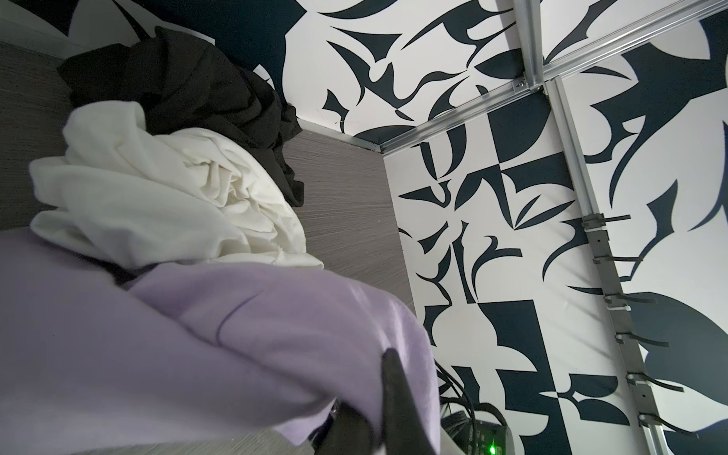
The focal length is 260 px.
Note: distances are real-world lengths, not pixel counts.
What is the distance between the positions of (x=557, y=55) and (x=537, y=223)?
0.351m

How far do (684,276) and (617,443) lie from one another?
0.370 meters

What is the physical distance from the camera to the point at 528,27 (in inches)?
15.50

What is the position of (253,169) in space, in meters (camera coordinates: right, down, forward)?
(-0.105, -0.052, 0.252)

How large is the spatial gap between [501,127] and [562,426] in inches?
27.65

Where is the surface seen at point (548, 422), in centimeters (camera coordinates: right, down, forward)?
(45.6, 44.9, 64.6)

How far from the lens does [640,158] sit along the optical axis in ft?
1.707

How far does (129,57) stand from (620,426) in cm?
99.9

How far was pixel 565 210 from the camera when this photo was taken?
1.955 ft

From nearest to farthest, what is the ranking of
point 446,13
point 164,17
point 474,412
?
1. point 474,412
2. point 164,17
3. point 446,13

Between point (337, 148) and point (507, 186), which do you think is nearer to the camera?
point (337, 148)

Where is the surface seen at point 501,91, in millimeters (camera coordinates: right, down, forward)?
(346, -319, 636)

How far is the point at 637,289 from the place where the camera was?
0.536 m

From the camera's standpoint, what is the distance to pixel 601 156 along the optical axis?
21.85 inches

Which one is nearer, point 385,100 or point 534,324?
point 385,100

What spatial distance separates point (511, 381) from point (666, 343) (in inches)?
12.93

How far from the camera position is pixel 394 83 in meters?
0.534

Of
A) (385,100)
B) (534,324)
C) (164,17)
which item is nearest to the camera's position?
(164,17)

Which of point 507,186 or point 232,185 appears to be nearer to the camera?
point 232,185

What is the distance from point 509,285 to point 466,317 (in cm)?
14.8

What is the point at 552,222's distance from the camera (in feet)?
2.009

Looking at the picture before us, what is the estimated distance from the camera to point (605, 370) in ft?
1.887

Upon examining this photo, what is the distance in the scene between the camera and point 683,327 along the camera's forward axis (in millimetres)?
502
